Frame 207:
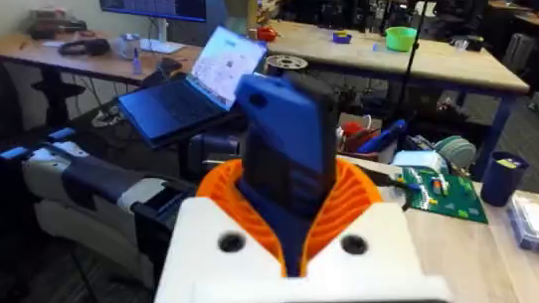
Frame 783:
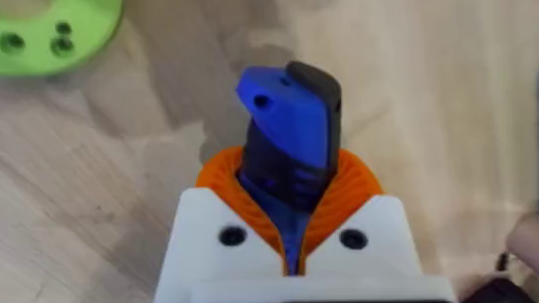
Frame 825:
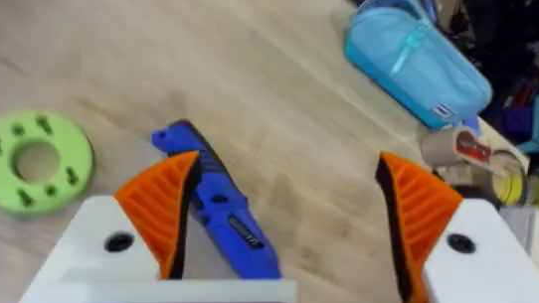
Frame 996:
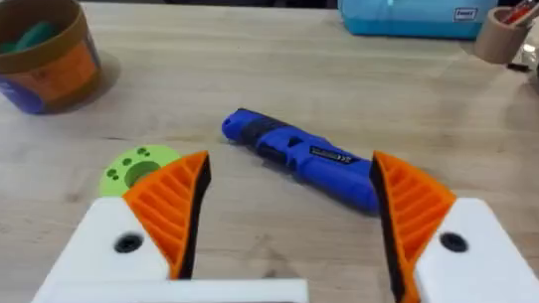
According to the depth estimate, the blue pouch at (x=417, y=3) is 0.45m from the camera.
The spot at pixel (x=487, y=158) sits 0.44m from the camera.
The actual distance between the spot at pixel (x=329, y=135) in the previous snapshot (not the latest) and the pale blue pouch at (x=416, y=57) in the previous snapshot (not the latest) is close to 0.15m.
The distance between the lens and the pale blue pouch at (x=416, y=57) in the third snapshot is 0.47m.
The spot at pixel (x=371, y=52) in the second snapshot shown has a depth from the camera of 0.25m.
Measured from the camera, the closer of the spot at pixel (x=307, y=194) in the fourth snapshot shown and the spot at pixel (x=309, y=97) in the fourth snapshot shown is the spot at pixel (x=307, y=194) in the fourth snapshot shown.
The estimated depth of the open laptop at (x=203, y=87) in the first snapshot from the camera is 1.17m.
